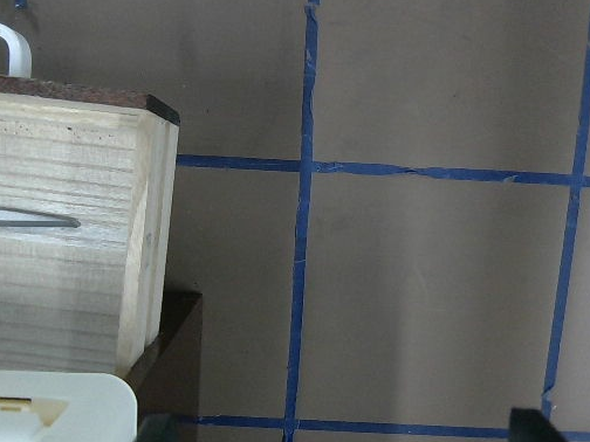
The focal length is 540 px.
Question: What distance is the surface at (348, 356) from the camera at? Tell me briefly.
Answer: It's roughly 49.7 cm from the lens.

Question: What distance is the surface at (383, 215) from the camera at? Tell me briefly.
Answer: It's roughly 48.0 cm from the lens.

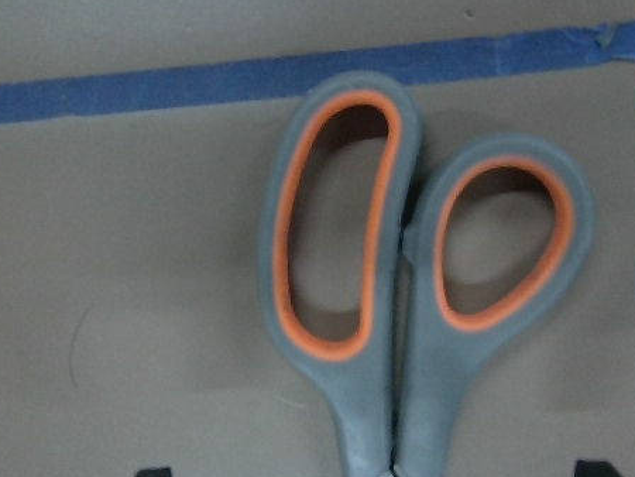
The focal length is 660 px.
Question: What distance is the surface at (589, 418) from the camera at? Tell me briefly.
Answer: It's roughly 16.6 cm from the lens.

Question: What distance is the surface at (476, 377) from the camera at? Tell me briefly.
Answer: It's roughly 16.7 cm from the lens.

